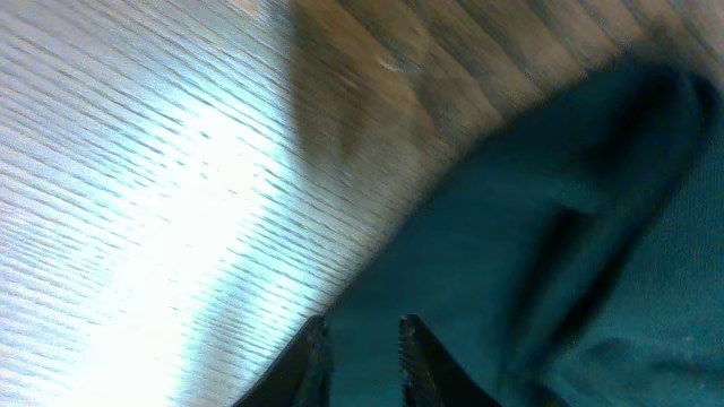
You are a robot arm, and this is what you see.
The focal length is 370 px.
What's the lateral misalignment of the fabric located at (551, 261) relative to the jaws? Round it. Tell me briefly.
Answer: About 8 cm right, I think.
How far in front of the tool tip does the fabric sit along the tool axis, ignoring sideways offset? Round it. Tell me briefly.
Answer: Approx. 6 cm.
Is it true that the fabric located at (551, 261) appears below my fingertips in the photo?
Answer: No.
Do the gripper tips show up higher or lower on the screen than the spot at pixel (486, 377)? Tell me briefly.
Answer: In the image, the gripper tips appear higher than the spot at pixel (486, 377).
